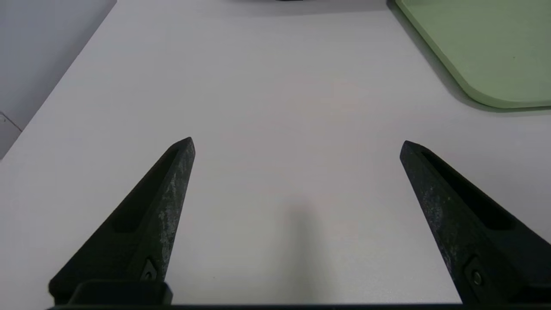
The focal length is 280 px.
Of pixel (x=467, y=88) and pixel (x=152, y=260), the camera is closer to pixel (x=152, y=260).
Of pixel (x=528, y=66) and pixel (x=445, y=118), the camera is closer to pixel (x=445, y=118).
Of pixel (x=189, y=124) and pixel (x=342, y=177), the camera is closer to pixel (x=342, y=177).
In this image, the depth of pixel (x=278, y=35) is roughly 35.6 cm.
